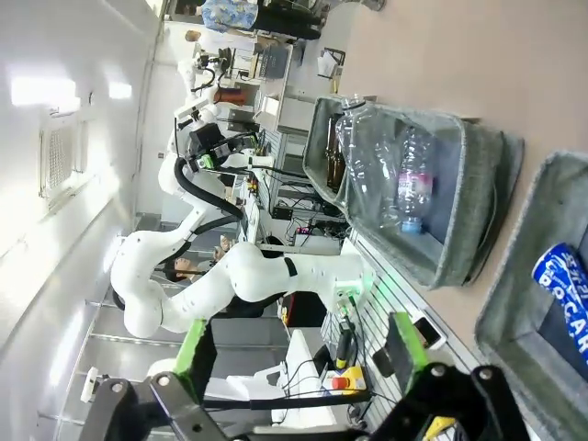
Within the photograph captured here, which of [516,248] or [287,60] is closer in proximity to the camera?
[516,248]

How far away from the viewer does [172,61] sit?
4756 mm

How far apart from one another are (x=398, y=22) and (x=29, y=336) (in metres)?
3.132

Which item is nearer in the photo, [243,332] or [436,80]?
[436,80]

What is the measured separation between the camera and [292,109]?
3.058 meters

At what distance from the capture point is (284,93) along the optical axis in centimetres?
199.9

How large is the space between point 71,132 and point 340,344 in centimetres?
289.1

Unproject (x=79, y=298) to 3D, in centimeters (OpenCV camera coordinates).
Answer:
(-240.0, 79.6, 308.9)

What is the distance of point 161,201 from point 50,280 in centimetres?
345.6

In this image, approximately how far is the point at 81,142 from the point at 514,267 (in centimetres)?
340.6

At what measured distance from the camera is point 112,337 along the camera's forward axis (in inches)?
124.79

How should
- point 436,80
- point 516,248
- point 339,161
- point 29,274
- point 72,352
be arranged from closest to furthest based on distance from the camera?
point 516,248 → point 436,80 → point 339,161 → point 29,274 → point 72,352

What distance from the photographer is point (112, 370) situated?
9.227 ft

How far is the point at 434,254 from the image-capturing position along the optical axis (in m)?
0.481

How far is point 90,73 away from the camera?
2660 millimetres

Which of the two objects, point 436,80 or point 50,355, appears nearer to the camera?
point 436,80

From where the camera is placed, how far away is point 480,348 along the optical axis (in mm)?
291

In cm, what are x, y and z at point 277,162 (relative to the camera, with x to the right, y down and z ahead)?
(-12.1, -45.6, 231.0)

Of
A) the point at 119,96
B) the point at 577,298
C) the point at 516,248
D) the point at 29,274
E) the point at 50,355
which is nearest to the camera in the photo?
the point at 577,298

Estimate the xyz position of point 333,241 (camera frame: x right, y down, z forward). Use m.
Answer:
(0.299, 0.114, 2.594)

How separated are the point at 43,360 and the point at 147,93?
4.363 metres

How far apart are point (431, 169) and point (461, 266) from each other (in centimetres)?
18.9

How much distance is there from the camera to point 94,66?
270.7 cm
